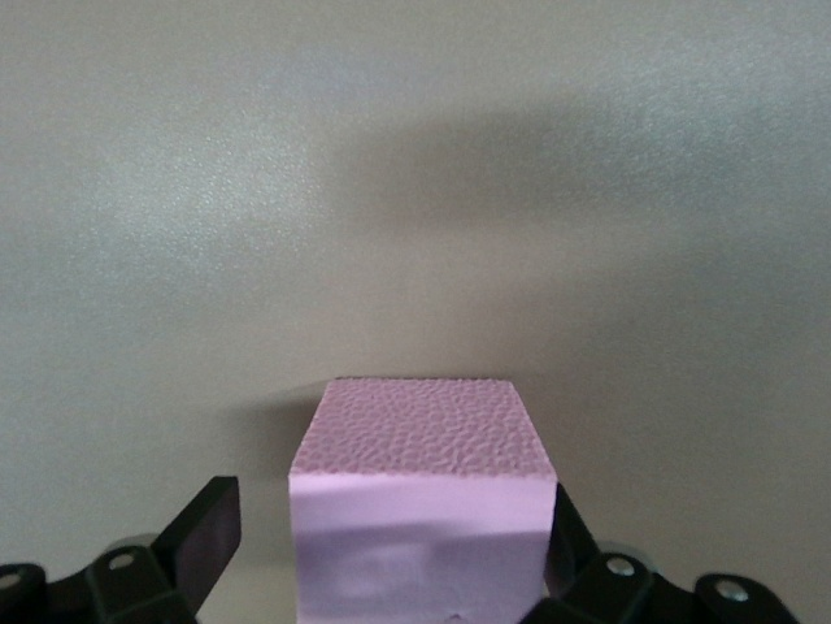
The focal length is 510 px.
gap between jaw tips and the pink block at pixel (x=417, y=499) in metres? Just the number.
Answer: 0.057
